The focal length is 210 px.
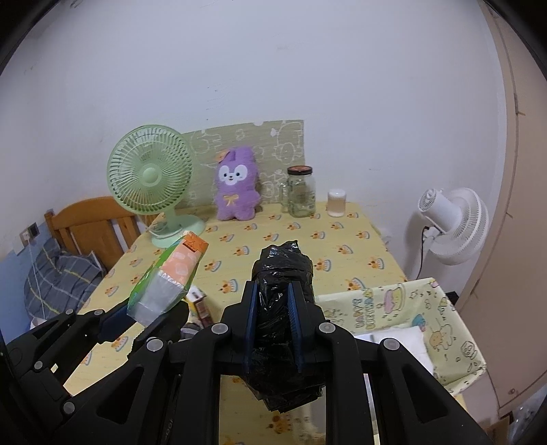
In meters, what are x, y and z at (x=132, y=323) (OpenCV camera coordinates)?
(-0.097, 0.061, 0.114)

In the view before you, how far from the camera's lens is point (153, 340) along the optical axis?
0.217ft

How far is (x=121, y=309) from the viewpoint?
0.106 metres

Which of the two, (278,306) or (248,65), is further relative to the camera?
(248,65)

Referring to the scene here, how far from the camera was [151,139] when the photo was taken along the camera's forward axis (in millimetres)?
369

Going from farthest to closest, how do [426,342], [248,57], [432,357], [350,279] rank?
[248,57] → [350,279] → [426,342] → [432,357]

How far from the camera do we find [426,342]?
195 mm

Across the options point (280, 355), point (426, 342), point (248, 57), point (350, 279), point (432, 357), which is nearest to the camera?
point (280, 355)

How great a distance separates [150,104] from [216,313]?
698 millimetres

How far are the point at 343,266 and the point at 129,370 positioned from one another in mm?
408

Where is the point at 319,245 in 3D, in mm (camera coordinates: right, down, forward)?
(110, 25, 476)

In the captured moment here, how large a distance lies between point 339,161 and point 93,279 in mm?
1151

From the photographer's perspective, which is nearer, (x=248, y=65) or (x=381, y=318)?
(x=381, y=318)

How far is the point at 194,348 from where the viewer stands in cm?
6.5

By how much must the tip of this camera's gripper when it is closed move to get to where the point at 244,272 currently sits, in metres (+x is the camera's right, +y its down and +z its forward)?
(-0.055, 0.039, 0.289)

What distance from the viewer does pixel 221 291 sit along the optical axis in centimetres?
37.6

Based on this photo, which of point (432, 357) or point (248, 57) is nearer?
point (432, 357)

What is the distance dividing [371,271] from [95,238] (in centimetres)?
115.4

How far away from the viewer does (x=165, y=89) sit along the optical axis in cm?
51.3

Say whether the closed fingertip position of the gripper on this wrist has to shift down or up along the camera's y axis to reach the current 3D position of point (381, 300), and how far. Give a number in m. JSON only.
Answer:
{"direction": "down", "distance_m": 0.042}

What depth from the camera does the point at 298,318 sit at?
0.084 metres

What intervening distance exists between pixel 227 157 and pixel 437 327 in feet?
2.115

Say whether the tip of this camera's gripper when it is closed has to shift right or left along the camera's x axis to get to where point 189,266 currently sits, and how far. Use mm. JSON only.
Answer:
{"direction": "left", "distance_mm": 52}

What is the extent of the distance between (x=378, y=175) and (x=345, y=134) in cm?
18.7

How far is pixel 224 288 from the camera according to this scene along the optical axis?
14.98 inches

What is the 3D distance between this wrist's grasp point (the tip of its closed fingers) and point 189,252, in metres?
0.061

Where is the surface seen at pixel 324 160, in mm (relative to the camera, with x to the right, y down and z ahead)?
(170, -240, 636)
